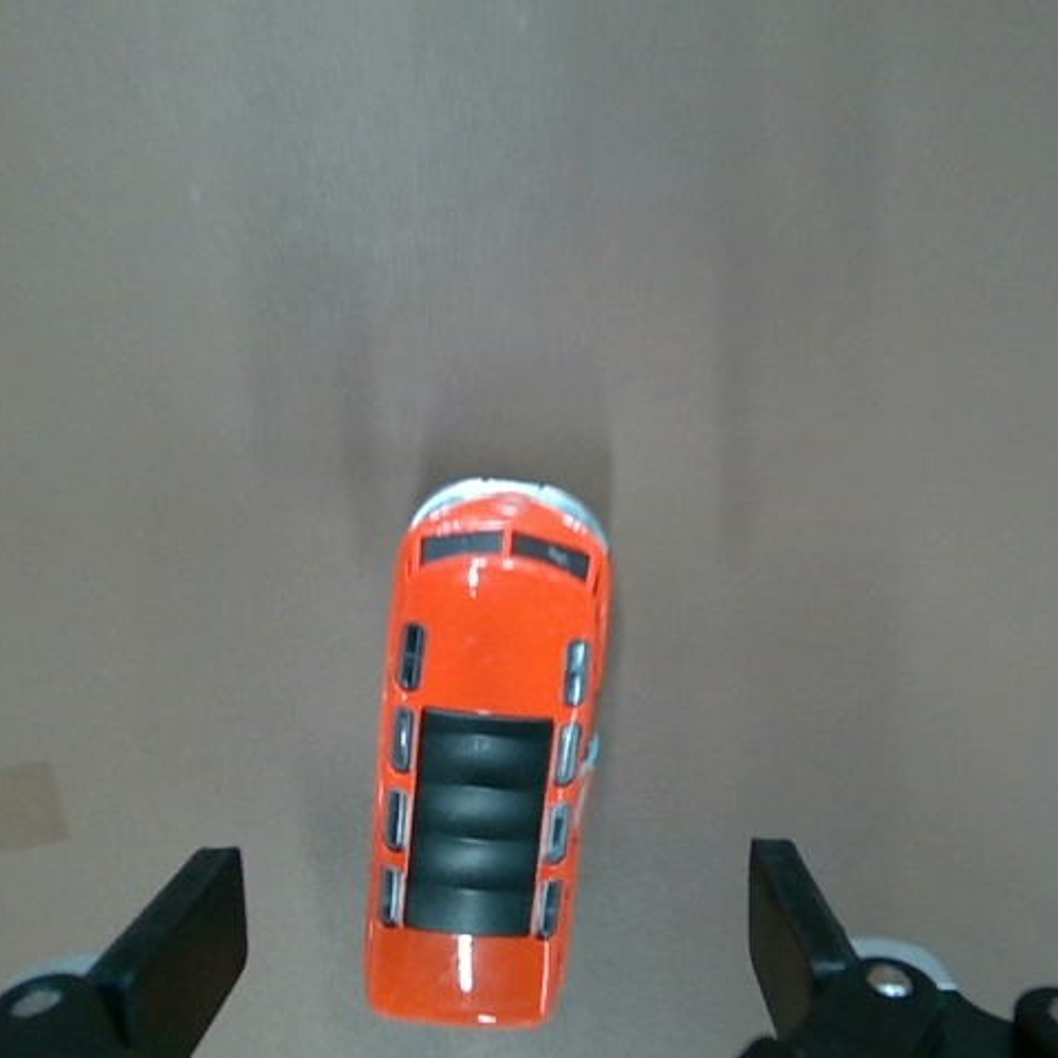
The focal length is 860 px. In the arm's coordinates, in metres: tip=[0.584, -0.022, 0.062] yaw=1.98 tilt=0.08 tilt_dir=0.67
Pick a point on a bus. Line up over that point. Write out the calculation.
Bus: pixel (488, 772)
Spot straight below the gripper: (503, 838)
Error right in the picture ≈ -0.003 m
Error up in the picture ≈ 0.014 m
Picture right, in the arm's axes = (cos(yaw), sin(yaw)) = (cos(1.98), sin(1.98)) = (-0.398, 0.917)
Picture up, in the arm's axes = (-sin(yaw), cos(yaw)) = (-0.917, -0.398)
Move = error right · picture right + error up · picture up = -0.003 · (-0.398, 0.917) + 0.014 · (-0.917, -0.398) = (-0.012, -0.008) m
New position = tip + move = (0.584, -0.022) + (-0.012, -0.008) = (0.572, -0.030) m
Length of the move = √((-0.012)² + (-0.008)²) = 0.014 m
Lined up before moving (within 0.02 m)? 0.014 < 0.02, so yes
